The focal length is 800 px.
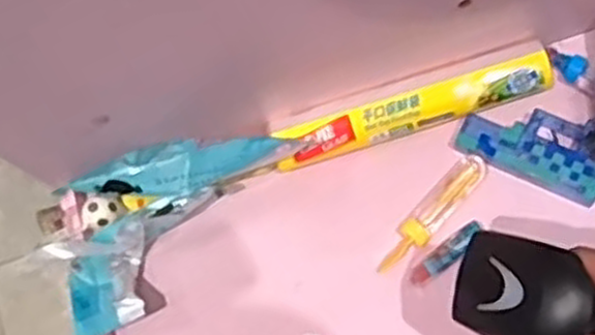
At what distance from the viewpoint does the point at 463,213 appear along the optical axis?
691mm

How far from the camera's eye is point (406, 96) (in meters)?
0.69

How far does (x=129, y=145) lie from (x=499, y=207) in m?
0.31

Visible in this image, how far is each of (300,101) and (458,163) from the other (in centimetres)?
15.0

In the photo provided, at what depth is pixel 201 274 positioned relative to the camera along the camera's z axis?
72.4 centimetres

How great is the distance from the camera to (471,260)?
20.97 inches

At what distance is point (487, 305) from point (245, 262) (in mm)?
279

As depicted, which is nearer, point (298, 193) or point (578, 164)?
point (578, 164)

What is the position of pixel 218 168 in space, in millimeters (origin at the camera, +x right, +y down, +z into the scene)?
(-62, 0, 669)

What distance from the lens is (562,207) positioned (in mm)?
683

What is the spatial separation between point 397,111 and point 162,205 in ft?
0.69

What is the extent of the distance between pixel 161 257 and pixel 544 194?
33.8 centimetres

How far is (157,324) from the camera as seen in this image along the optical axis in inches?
28.06

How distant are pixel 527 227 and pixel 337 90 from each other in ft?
0.68

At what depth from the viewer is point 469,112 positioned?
0.69 meters

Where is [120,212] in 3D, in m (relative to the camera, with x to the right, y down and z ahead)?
(-0.149, 0.038, 0.727)

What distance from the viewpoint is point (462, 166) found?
0.70 m

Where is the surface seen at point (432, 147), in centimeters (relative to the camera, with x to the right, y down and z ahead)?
(12.0, -1.8, 71.3)

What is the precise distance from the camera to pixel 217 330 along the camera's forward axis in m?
0.72
